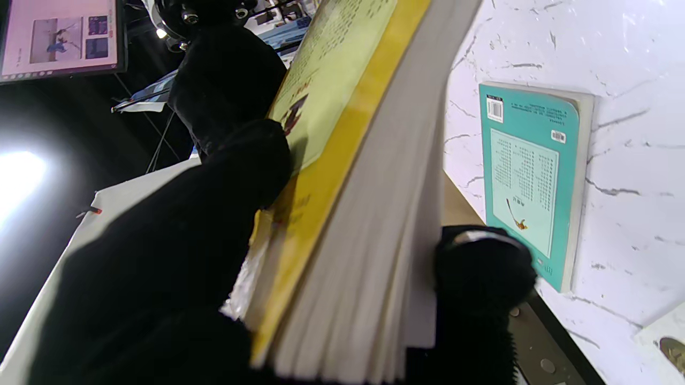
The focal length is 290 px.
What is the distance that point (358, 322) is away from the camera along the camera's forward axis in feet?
0.195

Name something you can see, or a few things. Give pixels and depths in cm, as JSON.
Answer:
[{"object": "teal book", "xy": [530, 176], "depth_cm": 30.7}]

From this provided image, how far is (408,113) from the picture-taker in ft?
0.232

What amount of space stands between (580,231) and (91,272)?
1.158 ft

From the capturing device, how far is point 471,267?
0.217ft

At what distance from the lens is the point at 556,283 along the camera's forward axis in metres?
0.314

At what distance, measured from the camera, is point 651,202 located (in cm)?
20.0

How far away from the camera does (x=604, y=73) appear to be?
20.4 centimetres

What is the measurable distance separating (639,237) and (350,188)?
27.5cm

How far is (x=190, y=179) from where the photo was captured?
68 millimetres

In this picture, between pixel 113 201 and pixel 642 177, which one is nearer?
pixel 642 177

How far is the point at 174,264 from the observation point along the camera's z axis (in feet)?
0.192

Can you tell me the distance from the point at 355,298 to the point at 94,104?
4.077 m

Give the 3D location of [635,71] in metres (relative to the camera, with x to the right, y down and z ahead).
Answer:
(0.196, -0.084, 0.184)

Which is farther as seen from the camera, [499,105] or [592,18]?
[499,105]

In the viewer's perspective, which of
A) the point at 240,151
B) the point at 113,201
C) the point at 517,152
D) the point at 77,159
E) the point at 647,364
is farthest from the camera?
the point at 77,159

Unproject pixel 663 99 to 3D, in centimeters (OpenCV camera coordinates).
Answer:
(20.3, -6.2, 17.4)
